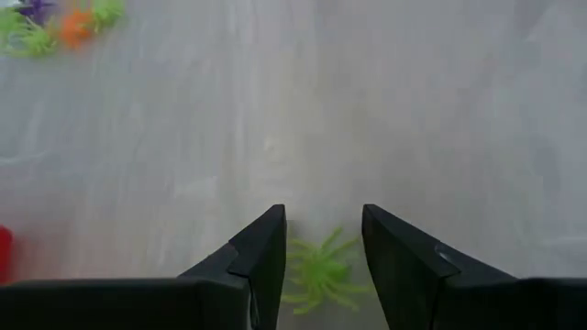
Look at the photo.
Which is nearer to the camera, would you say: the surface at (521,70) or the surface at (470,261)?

The surface at (470,261).

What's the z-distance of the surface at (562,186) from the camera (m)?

0.107 m.

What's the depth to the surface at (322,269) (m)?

0.109 m.

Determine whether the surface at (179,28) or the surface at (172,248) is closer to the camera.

The surface at (172,248).

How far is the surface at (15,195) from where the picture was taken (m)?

0.141 m.

